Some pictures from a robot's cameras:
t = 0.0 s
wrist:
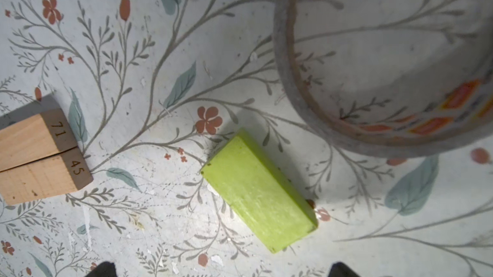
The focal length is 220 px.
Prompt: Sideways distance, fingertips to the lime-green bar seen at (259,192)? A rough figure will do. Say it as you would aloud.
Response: Right: two centimetres

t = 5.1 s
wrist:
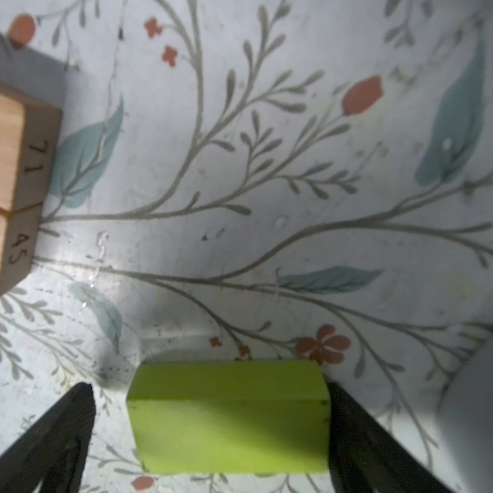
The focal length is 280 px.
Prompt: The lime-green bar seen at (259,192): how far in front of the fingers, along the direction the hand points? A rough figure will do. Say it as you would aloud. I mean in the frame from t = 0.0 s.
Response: Three centimetres

